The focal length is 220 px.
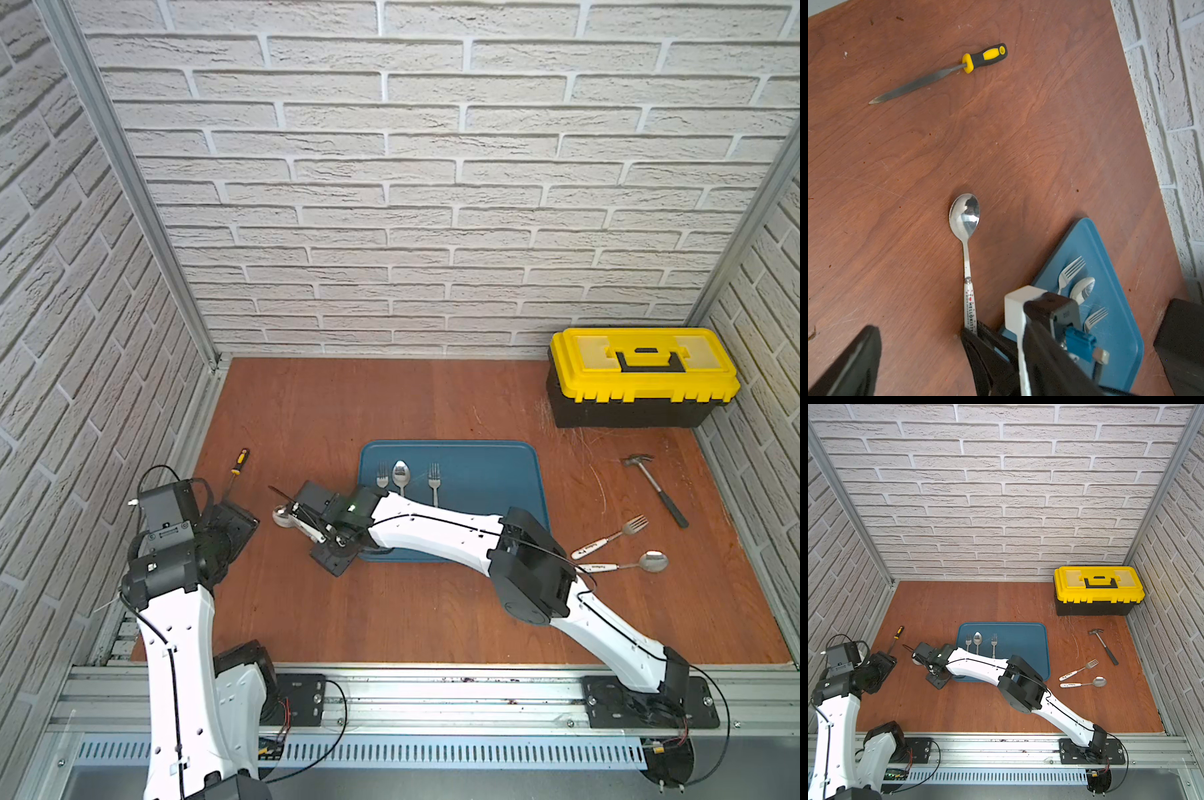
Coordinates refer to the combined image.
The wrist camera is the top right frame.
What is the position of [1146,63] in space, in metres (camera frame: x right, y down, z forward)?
(0.265, -0.248, 0.520)

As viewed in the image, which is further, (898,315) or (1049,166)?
(1049,166)

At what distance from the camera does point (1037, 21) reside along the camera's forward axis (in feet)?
1.11

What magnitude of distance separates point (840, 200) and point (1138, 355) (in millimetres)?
655

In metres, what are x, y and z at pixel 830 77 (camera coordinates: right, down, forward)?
(-0.147, -0.096, 0.164)

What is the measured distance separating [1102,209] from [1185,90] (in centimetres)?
26.8

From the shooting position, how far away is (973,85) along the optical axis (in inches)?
10.38

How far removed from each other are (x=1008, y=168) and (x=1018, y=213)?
0.06 metres

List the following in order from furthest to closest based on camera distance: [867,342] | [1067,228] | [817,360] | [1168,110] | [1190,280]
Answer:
[1190,280], [1168,110], [1067,228], [817,360], [867,342]

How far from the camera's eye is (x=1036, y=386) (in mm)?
86

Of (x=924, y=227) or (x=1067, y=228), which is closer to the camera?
(x=924, y=227)

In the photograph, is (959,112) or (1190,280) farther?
(1190,280)

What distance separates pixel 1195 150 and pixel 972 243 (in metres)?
0.54

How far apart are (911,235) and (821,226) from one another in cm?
8.1

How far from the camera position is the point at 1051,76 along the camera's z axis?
359 millimetres

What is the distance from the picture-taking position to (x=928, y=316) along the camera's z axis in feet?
0.76

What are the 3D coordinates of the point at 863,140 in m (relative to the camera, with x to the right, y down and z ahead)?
(-0.129, -0.049, 0.182)

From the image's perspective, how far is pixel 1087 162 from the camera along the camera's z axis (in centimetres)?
43.0

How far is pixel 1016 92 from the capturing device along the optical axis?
0.31 m

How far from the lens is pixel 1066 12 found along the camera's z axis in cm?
37.9

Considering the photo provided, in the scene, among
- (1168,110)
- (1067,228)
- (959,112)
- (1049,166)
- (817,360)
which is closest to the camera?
(817,360)

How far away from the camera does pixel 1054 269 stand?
369 mm

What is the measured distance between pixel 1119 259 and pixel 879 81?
1.713 ft
